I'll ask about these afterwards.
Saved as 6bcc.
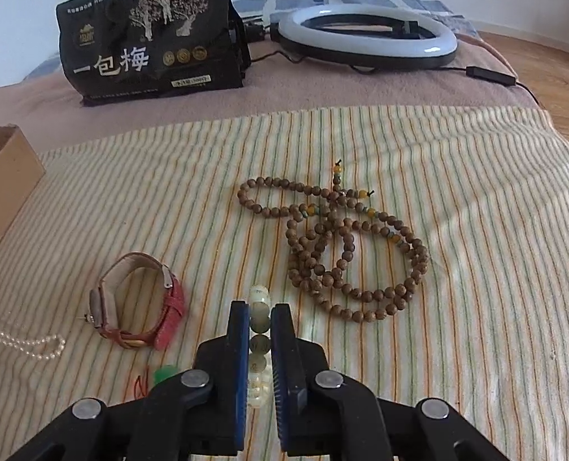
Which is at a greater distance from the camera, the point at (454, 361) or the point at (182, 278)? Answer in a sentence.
My answer is the point at (182, 278).

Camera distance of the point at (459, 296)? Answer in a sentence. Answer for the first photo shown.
The depth is 19.0 centimetres.

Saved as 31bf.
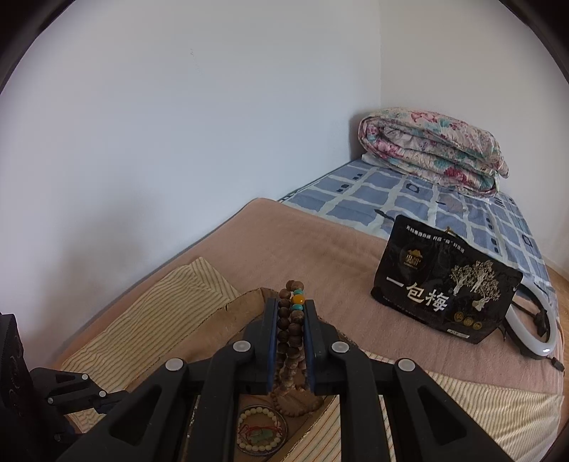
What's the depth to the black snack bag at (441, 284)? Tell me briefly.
Roughly 26.1 centimetres from the viewpoint.

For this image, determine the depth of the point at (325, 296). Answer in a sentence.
It's roughly 35.9 centimetres from the lens.

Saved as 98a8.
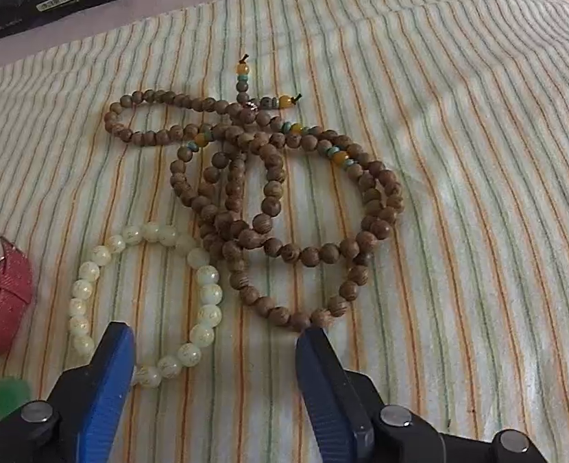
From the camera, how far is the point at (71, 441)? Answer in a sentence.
I'd say 6.5 centimetres.

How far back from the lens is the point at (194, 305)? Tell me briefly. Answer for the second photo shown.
About 33.8 centimetres.

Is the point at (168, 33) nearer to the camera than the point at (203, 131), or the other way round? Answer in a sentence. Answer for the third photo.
The point at (203, 131) sits closer.

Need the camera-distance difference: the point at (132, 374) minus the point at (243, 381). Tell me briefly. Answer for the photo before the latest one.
16.9 centimetres farther.

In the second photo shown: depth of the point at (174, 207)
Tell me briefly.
Roughly 42.2 centimetres.

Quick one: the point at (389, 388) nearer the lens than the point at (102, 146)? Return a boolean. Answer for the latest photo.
true

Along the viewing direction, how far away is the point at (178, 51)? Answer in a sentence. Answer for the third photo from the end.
I'd estimate 33.4 centimetres.

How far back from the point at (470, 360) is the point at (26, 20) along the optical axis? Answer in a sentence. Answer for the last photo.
It's 16.8 centimetres deeper.

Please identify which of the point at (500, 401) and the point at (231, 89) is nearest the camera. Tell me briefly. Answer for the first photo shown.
The point at (500, 401).

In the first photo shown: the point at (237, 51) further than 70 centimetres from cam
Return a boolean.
false

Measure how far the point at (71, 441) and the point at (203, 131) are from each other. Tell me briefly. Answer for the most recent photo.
Approximately 13.9 centimetres.

